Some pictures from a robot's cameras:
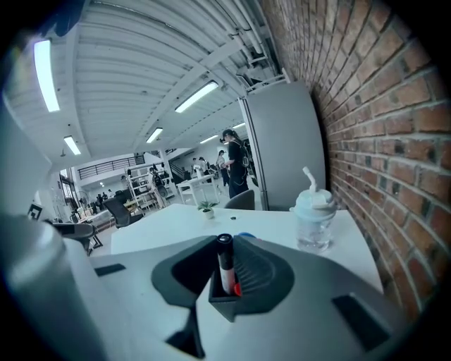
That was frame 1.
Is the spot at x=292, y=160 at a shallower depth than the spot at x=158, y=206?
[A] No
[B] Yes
B
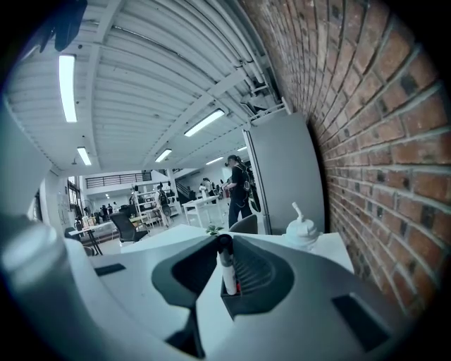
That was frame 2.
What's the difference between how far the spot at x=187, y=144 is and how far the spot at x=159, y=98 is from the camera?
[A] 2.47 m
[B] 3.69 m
A
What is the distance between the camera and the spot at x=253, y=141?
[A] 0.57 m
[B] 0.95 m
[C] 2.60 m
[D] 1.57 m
B
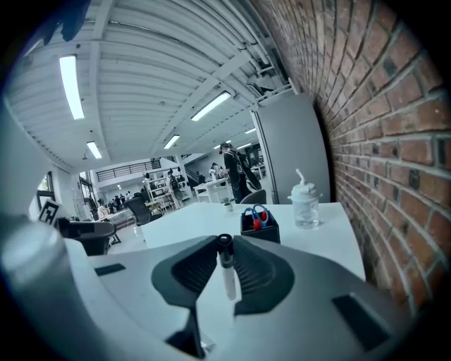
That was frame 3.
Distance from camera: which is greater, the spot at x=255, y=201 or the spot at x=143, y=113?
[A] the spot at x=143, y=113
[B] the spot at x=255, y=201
A
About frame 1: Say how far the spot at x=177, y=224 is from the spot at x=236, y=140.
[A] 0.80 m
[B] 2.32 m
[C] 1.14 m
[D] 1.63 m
D
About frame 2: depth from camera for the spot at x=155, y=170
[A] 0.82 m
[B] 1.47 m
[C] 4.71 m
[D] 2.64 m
C
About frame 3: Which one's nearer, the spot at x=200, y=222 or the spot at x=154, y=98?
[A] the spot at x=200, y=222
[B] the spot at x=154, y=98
A
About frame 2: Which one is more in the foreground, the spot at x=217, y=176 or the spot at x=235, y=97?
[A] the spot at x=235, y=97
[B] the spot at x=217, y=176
A
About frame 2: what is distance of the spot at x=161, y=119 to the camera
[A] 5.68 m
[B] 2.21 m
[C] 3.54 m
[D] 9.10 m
B
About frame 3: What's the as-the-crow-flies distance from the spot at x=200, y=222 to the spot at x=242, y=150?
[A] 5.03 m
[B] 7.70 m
A
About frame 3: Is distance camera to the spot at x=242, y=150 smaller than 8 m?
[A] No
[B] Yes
B
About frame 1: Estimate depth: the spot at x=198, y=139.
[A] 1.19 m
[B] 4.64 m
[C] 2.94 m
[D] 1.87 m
B
